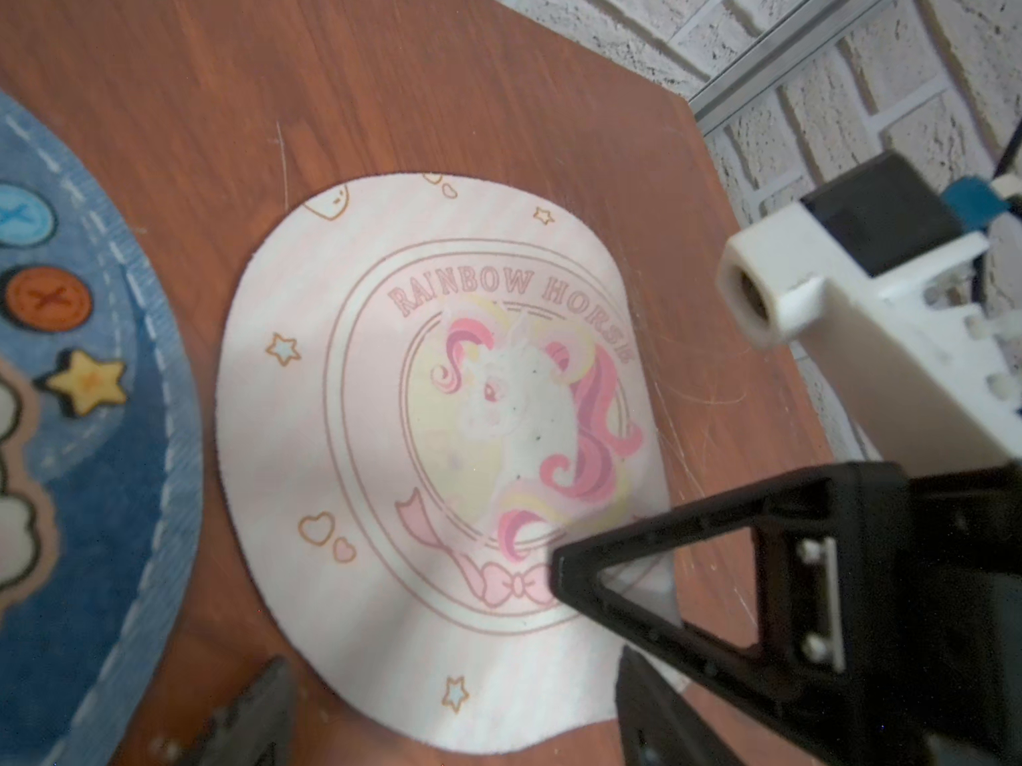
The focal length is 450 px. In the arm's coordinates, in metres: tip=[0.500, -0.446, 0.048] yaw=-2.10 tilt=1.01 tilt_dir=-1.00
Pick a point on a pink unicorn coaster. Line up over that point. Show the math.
Pink unicorn coaster: pixel (439, 430)
Going straight down, the gripper lands at: (397, 653)
Offset right in the image ~ 0.010 m
Offset up in the image ~ 0.059 m
Image right, in the arm's axes = (cos(yaw), sin(yaw)) = (cos(-2.10), sin(-2.10)) = (-0.505, -0.863)
Image up, in the arm's axes = (-sin(yaw), cos(yaw)) = (0.863, -0.505)
Move = offset right * image right + offset up * image up = 0.010 * (-0.505, -0.863) + 0.059 * (0.863, -0.505) = (0.046, -0.038) m
New position = tip + move = (0.500, -0.446) + (0.046, -0.038) = (0.546, -0.484) m
Length of the move = sqrt(0.046**2 + (-0.038)**2) = 0.060 m
Lined up already (within 0.02 m)? 0.060 >= 0.02, so no
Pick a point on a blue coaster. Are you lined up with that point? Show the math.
Blue coaster: pixel (15, 422)
Going straight down, the gripper lands at: (397, 653)
Offset right in the image ~ -0.084 m
Offset up in the image ~ 0.041 m
Image right, in the arm's axes = (cos(yaw), sin(yaw)) = (cos(-2.10), sin(-2.10)) = (-0.505, -0.863)
Image up, in the arm's axes = (-sin(yaw), cos(yaw)) = (0.863, -0.505)
Move = offset right * image right + offset up * image up = -0.084 * (-0.505, -0.863) + 0.041 * (0.863, -0.505) = (0.078, 0.052) m
New position = tip + move = (0.500, -0.446) + (0.078, 0.052) = (0.578, -0.394) m
Length of the move = sqrt(0.078**2 + 0.052**2) = 0.094 m
Lined up (within 0.02 m)? 0.094 >= 0.02, so no
